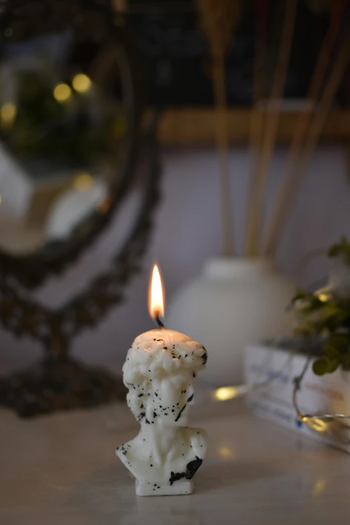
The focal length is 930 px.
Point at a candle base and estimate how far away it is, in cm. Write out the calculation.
Pixel: (163, 489)
Opposite edges: (135, 488), (193, 488)
Apparent size = 193 - 135 = 58 px
Actual size: about 2.7 cm
Distance = focal length * actual size / apparent size = 930 * 2.7 / 58 = 43.3 cm
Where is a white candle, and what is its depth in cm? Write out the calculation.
Pixel: (162, 407)
Opposite edges: (156, 269), (164, 494)
Apparent size = sqrt((164 - 156)^2 + (494 - 269)^2) = 225 px
Actual size: about 10.4 cm
Distance = focal length * actual size / apparent size = 930 * 10.4 / 225 = 43.0 cm
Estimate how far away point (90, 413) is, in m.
0.587
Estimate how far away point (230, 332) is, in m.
0.637
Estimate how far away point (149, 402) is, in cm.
43.2
